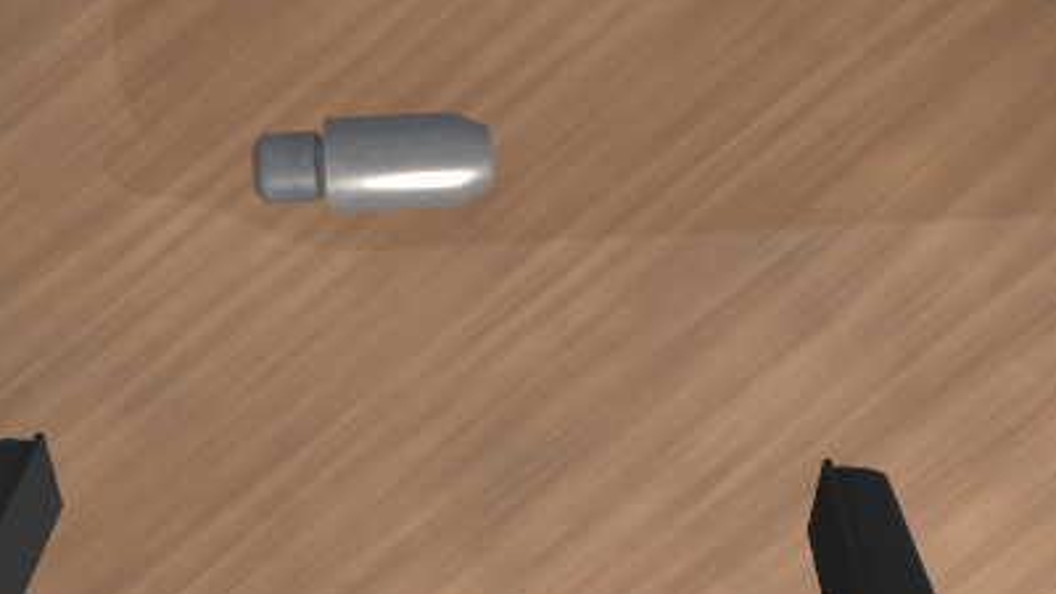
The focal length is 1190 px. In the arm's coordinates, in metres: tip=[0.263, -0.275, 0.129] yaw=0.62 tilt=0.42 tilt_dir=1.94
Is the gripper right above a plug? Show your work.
Plug: pixel (376, 162)
Spot straight below the gripper: (418, 255)
Offset right in the picture: about -0.009 m
Offset up in the picture: about 0.022 m
Picture right, in the arm's axes = (cos(yaw), sin(yaw)) = (cos(0.62), sin(0.62)) = (0.814, 0.581)
Picture up, in the arm's axes = (-sin(yaw), cos(yaw)) = (-0.581, 0.814)
Move = offset right * picture right + offset up * picture up = -0.009 * (0.814, 0.581) + 0.022 * (-0.581, 0.814) = (-0.020, 0.013) m
New position = tip + move = (0.263, -0.275) + (-0.020, 0.013) = (0.243, -0.262) m
Distance to move = sqrt((-0.020)^2 + 0.013^2) = 0.024 m
Lined up (within 0.02 m)? 0.024 >= 0.02, so no
